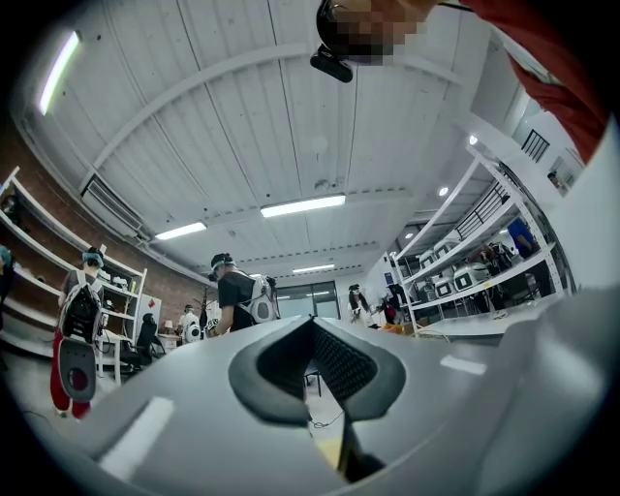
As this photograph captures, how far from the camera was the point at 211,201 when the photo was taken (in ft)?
6.701

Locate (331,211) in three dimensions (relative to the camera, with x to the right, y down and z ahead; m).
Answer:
(0.443, -0.626, 2.645)

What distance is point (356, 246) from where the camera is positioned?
403.5 cm

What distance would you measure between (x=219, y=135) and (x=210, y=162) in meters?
0.389

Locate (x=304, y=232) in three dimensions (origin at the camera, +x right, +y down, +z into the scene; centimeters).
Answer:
(-7.0, -27.1, 316.0)

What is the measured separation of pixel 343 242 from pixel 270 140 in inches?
114.98

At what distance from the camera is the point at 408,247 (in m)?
1.886

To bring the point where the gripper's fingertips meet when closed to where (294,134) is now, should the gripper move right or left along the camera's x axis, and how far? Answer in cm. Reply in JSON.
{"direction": "left", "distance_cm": 15.2}

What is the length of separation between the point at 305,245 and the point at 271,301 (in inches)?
104.99

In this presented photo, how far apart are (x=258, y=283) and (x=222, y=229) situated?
2179 millimetres

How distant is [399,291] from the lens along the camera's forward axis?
4.752 meters

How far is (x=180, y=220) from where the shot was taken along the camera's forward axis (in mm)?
2241

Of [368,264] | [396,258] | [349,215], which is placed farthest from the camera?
[368,264]

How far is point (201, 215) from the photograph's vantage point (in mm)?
2256

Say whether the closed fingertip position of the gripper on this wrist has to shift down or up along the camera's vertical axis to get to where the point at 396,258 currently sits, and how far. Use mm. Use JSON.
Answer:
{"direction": "down", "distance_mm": 162}

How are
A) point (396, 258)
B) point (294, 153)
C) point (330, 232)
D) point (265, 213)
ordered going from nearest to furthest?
point (294, 153), point (265, 213), point (396, 258), point (330, 232)

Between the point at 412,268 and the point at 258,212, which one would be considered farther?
the point at 412,268

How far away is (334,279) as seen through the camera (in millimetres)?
5334

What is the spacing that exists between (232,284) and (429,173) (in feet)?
10.460

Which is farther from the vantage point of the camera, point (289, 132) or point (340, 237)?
point (340, 237)

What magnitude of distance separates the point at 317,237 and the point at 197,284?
4114mm

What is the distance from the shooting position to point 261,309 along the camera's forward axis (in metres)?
0.970

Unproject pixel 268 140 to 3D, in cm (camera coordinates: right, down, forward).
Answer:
(-44.4, -119.1, 142.6)

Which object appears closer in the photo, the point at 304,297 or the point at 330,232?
the point at 330,232

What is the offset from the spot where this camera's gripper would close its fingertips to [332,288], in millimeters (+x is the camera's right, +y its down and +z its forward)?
(917, 1545, 5155)

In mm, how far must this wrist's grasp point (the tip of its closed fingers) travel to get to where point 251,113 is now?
1823

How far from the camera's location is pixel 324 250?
4.045 meters
